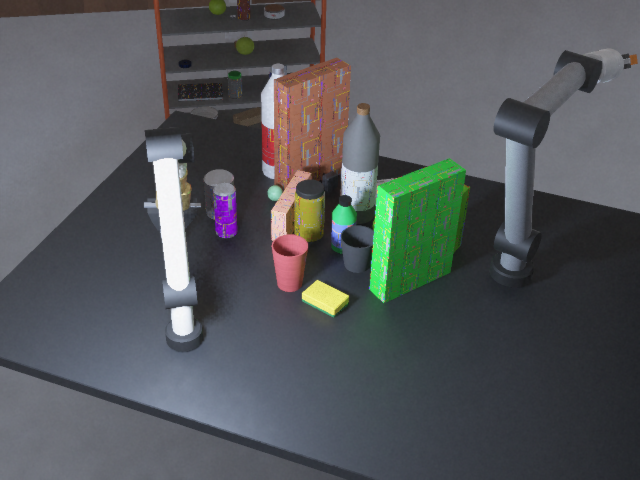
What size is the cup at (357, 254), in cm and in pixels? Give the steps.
Real span: about 10.9 cm
Opposite edges: (357, 226), (357, 272)
Span in pixels = 272 - 226 = 46 px
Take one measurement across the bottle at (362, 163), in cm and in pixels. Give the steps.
Real span: about 8.6 cm
Opposite edges: (342, 162), (377, 164)
Span in pixels = sqrt((377 - 342)^2 + (164 - 162)^2) = 35 px
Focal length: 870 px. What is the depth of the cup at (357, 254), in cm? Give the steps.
Depth = focal length * real span / span in pixels = 870 * 10.9 / 46 = 206.2 cm
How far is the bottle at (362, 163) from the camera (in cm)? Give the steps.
Depth = focal length * real span / span in pixels = 870 * 8.6 / 35 = 213.8 cm
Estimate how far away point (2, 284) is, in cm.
196.5
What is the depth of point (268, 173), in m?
2.317
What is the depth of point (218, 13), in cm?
361.5
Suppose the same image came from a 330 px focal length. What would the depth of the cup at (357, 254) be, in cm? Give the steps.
Depth = focal length * real span / span in pixels = 330 * 10.9 / 46 = 78.2 cm
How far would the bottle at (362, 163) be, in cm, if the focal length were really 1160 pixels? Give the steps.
Depth = focal length * real span / span in pixels = 1160 * 8.6 / 35 = 285.0 cm
